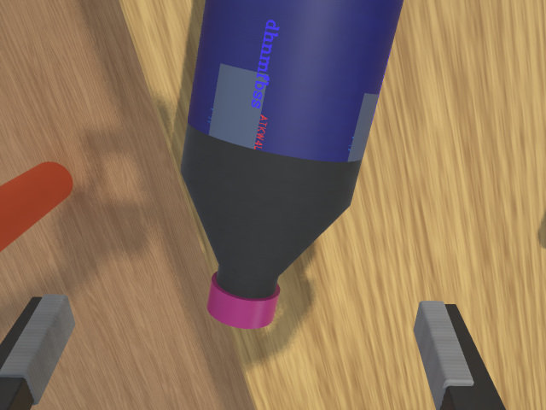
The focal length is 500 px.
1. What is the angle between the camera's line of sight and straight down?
about 18 degrees
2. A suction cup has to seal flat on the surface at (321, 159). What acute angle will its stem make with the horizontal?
about 65 degrees
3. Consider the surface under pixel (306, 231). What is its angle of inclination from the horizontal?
about 44 degrees
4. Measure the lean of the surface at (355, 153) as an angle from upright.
about 37 degrees
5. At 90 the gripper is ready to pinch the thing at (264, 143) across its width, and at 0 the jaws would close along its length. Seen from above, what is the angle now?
about 79 degrees
